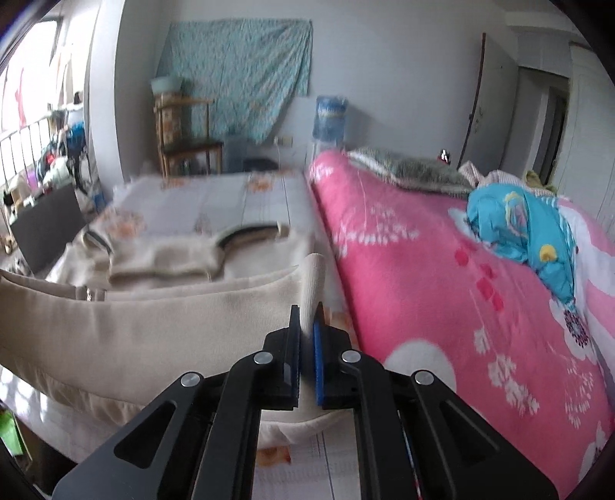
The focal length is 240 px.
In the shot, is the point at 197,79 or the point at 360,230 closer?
the point at 360,230

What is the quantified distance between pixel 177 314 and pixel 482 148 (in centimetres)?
285.7

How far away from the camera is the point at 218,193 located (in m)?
0.59

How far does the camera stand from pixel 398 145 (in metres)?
1.94

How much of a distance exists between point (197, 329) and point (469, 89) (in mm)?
2777

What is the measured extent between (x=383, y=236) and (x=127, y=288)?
0.44 m

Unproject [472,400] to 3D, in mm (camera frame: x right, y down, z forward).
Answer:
(185, 161, 173)

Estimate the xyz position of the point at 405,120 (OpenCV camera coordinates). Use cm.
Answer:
(92.8, -123.1, 178.9)

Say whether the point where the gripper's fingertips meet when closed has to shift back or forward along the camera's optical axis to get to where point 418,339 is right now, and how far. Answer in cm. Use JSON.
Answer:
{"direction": "forward", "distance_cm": 11.6}

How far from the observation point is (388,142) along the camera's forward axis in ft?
6.30

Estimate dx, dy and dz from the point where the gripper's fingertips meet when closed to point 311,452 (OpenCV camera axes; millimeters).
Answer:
(6, 147, 33)

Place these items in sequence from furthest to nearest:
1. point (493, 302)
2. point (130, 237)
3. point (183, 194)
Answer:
point (183, 194) > point (130, 237) > point (493, 302)

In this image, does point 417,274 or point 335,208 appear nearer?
point 417,274

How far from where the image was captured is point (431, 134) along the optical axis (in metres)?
1.85

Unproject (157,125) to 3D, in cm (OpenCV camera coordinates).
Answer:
(-118.8, -103.7, 143.5)

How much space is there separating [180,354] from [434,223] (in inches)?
22.08

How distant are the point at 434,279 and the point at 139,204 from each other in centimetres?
70.1

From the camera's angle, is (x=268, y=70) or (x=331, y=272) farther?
(x=268, y=70)

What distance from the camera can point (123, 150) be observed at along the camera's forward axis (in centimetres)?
125.4

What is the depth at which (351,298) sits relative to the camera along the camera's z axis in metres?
0.34

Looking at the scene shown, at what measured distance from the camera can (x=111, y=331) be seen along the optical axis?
0.13 m

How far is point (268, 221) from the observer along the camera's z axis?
0.48 metres

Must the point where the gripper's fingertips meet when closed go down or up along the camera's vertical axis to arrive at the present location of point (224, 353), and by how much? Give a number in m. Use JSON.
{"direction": "down", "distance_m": 0.027}

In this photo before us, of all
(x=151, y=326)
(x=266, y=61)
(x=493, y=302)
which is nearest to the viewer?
(x=151, y=326)

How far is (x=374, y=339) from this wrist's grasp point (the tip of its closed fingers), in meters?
0.17

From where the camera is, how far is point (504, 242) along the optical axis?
46.5 cm

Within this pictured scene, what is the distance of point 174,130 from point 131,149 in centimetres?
39.2
